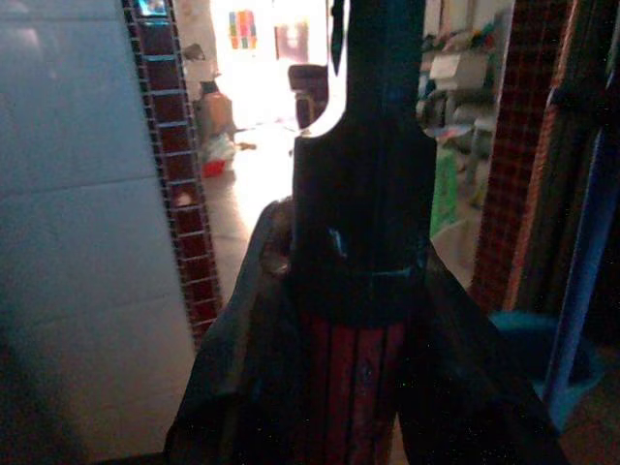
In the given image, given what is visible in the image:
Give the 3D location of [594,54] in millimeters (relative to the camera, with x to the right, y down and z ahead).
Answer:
(645, -405, 906)

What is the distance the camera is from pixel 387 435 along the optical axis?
75 mm

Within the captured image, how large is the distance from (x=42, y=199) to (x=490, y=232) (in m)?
1.111

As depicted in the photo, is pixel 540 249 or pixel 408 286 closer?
pixel 408 286

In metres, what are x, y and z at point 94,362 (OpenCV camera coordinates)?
(-0.416, 0.251, 0.750)

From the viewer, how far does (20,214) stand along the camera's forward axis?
2.000 feet

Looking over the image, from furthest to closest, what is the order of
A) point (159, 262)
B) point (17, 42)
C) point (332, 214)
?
1. point (159, 262)
2. point (17, 42)
3. point (332, 214)

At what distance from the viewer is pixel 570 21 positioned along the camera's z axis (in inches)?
34.57

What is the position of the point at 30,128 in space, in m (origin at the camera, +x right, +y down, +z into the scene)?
(-0.408, -0.148, 0.569)

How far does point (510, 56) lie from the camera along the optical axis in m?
1.018

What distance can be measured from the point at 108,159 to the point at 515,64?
0.978 m

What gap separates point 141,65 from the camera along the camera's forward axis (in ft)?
1.894

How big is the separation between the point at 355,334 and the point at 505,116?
1171 mm

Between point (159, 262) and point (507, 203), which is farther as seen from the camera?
point (507, 203)

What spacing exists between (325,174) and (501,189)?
1192 millimetres

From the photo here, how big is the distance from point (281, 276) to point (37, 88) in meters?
0.650

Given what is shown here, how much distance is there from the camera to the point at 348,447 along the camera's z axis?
0.244ft

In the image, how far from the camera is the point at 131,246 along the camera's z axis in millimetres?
682

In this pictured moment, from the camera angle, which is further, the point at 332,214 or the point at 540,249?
the point at 540,249

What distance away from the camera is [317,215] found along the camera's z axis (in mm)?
62

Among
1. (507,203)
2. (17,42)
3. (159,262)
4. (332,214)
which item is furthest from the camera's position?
(507,203)

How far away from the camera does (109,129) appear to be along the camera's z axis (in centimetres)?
60.0

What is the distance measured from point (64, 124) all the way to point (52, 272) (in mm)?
250
